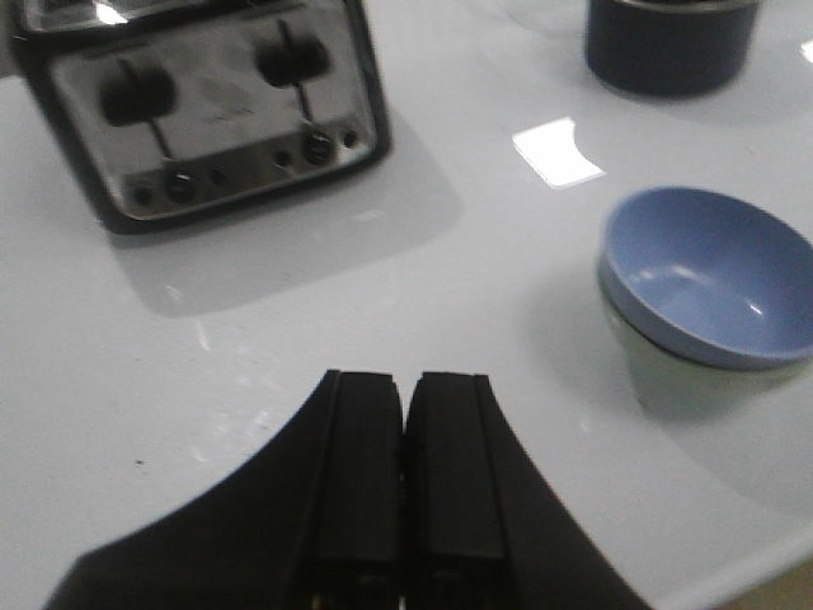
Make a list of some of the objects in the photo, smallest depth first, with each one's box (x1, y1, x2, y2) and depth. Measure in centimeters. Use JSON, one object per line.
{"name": "blue bowl", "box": [598, 187, 813, 370], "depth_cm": 41.8}
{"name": "silver toaster", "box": [11, 0, 390, 233], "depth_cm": 44.4}
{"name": "black pot", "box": [587, 0, 760, 95], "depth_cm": 58.5}

